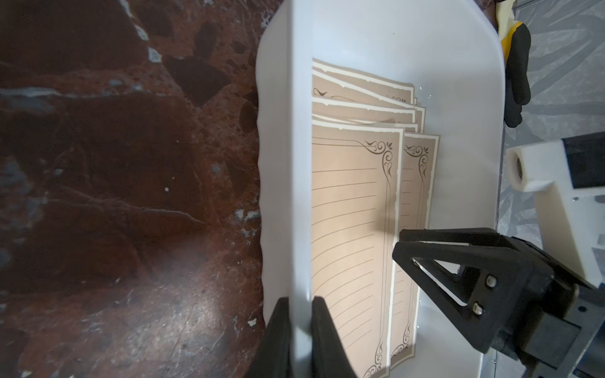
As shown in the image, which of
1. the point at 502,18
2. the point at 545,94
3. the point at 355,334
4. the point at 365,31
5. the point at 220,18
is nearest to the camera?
the point at 220,18

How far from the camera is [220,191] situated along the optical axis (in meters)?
0.13

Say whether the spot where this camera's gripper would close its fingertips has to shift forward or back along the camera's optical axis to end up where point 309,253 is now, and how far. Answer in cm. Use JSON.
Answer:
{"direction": "back", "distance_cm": 1.7}

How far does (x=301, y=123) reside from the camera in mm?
75

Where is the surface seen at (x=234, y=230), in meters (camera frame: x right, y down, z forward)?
(-0.042, 0.025, 0.134)

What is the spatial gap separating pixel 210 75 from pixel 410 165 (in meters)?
0.19

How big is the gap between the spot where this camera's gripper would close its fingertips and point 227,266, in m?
0.06

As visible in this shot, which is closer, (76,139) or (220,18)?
(76,139)

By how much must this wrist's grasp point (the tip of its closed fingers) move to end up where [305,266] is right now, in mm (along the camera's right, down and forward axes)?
(1, -23, -17)

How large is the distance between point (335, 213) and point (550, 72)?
2.253ft

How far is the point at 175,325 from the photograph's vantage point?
0.391 feet

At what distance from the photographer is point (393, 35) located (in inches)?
6.12

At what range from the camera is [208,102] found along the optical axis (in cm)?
12.0

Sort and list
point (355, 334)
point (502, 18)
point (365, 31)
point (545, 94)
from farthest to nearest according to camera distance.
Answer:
point (545, 94), point (502, 18), point (355, 334), point (365, 31)

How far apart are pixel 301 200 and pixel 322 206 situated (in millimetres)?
88

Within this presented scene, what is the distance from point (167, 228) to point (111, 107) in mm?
59

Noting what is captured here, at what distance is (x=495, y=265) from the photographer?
13.5 centimetres

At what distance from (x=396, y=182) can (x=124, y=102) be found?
207 millimetres

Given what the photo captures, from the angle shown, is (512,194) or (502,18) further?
(512,194)

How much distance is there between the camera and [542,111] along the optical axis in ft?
1.64

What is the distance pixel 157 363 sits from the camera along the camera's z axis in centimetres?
11.5

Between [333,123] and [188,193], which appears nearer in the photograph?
[188,193]

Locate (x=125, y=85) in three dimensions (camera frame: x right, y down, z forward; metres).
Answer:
(-0.082, -0.045, 0.099)

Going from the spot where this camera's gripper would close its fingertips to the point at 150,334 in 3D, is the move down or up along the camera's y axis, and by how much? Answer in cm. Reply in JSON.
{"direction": "down", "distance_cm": 2.2}

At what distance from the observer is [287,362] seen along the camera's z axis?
73mm

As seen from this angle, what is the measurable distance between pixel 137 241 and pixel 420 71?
24.8 centimetres

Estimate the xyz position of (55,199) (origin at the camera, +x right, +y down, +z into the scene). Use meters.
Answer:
(-0.104, 0.005, 0.089)
